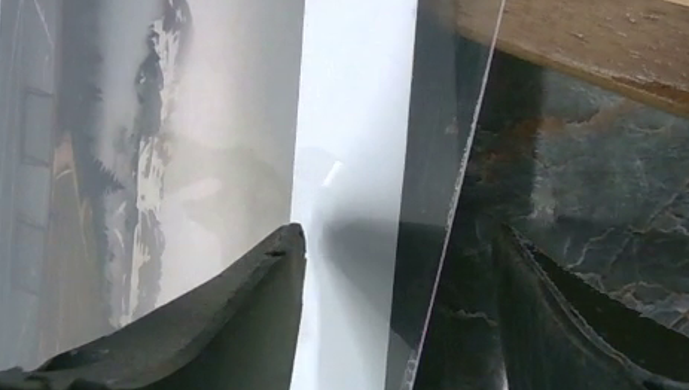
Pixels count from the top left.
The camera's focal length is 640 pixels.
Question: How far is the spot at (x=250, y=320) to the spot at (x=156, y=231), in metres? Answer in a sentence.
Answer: They're about 0.126 meters apart.

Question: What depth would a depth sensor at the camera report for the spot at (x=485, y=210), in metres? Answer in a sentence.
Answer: I'd say 0.163 meters.

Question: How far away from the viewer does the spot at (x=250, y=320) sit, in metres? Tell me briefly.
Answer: Looks like 0.099 meters.

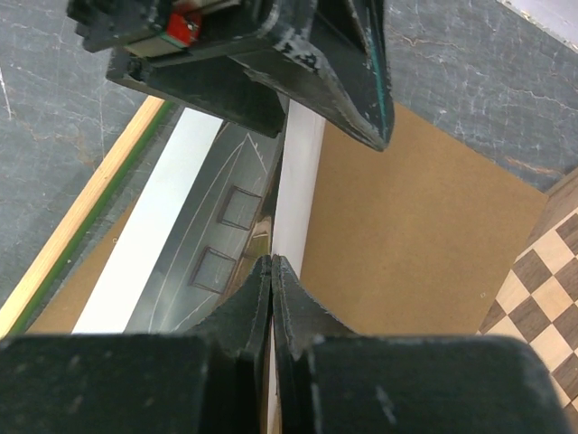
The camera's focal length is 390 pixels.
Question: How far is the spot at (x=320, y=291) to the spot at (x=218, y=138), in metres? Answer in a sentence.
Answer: They're about 0.164 meters apart.

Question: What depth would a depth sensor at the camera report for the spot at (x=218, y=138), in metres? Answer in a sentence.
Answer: I'd say 0.353 meters.

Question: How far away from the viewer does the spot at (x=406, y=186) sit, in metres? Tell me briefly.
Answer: Looks like 0.362 meters.

